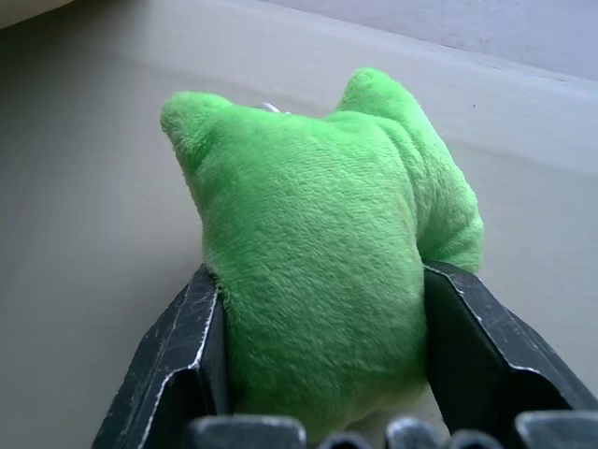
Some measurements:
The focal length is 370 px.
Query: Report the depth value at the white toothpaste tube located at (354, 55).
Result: I don't see any white toothpaste tube in this image.
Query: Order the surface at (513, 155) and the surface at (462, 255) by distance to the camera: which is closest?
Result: the surface at (462, 255)
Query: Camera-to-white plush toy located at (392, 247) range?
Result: I don't see the white plush toy anywhere in the frame.
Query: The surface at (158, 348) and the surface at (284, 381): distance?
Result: 2.3cm
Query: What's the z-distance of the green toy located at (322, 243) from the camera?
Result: 7.0cm
